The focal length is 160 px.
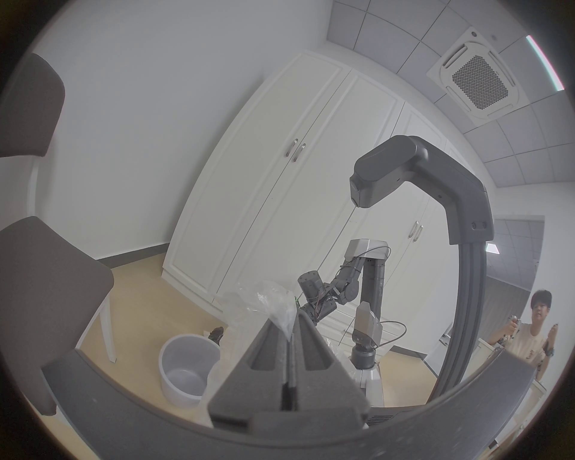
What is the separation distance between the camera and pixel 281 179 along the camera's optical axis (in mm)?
734

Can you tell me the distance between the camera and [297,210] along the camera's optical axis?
74.2 cm

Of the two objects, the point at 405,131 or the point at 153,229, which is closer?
the point at 405,131

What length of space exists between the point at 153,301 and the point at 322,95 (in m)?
1.46

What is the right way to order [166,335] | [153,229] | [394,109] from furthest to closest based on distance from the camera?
[153,229]
[394,109]
[166,335]

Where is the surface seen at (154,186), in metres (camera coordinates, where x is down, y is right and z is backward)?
(-0.242, -0.740, -0.683)

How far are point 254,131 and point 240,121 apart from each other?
0.12 metres

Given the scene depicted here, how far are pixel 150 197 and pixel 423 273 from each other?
1669mm

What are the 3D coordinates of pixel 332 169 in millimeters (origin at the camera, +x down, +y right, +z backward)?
(-298, 223, -714)

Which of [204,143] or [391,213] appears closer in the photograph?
[391,213]

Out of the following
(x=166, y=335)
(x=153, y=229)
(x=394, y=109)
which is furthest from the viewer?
(x=153, y=229)

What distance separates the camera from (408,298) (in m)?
0.74

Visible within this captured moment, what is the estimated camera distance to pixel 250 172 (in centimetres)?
74.0

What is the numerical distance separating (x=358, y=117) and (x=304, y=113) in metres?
0.29

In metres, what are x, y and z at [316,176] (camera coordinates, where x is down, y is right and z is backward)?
(-0.258, 0.144, -0.723)

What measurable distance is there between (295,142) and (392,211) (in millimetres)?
613

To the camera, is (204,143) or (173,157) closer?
(173,157)

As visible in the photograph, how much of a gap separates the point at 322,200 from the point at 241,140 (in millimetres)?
523

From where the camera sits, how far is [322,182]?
2.374 feet

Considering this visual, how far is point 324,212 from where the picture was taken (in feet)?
2.41

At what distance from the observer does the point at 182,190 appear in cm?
92.3

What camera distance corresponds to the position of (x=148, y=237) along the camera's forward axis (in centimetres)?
81.1

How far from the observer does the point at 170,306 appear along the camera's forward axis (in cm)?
68.7
